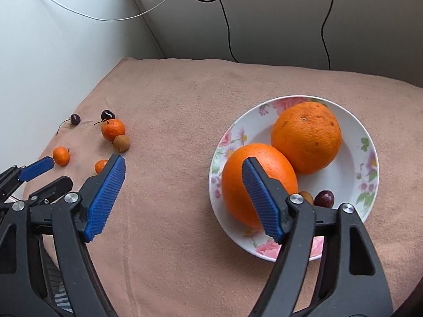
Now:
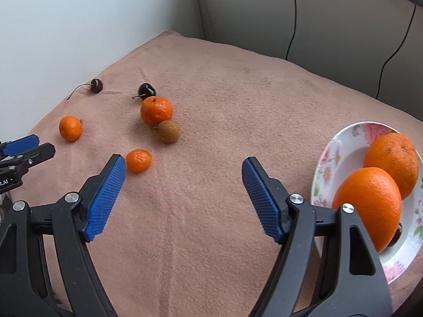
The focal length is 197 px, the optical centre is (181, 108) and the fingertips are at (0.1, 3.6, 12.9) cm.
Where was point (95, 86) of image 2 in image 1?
[74, 120]
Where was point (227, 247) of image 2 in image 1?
[160, 218]
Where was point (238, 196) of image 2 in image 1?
[168, 180]
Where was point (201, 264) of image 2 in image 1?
[145, 232]
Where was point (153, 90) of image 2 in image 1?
[111, 114]
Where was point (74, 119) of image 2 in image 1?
[62, 149]
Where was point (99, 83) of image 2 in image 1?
[77, 117]
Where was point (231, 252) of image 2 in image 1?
[163, 222]
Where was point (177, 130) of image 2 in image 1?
[125, 141]
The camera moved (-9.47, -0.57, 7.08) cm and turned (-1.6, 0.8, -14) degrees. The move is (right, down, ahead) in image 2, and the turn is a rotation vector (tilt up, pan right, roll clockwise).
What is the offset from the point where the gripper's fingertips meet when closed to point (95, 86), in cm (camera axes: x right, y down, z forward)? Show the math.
Same point in image 1: (74, 120)
Lens distortion: too large to triangulate
Depth by eye ≈ 32.7 cm
Right of the camera ≈ -15.4 cm
Down from the camera ≈ -3.9 cm
From the fingertips = (right, down, depth) - fingertips = (-15.4, -3.9, 32.7) - (0.1, 3.6, 12.9) = (-15.5, -7.5, 19.8) cm
Between the fingers? no
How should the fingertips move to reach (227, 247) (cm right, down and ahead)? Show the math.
Same point in image 1: (160, 218)
Lens distortion: too large to triangulate
Depth by eye ≈ 13.2 cm
Right of the camera ≈ 3.8 cm
Down from the camera ≈ 11.8 cm
From the fingertips = (right, down, depth) - fingertips = (3.8, 11.8, 13.2) - (0.1, 3.6, 12.9) = (3.7, 8.2, 0.3) cm
Between the fingers? no
